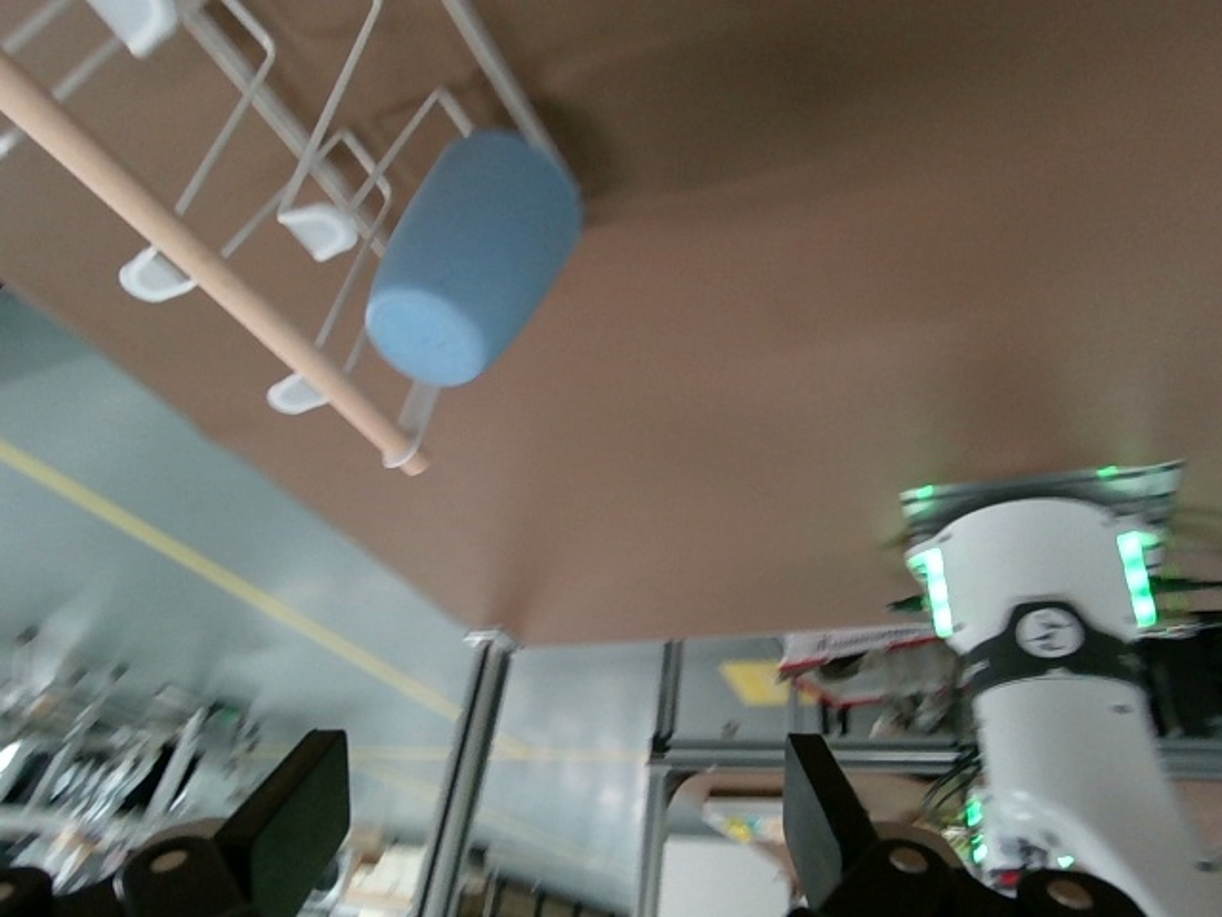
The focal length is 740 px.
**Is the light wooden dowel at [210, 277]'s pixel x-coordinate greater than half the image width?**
no

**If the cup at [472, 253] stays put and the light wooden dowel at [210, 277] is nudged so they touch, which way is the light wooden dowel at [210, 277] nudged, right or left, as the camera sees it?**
right

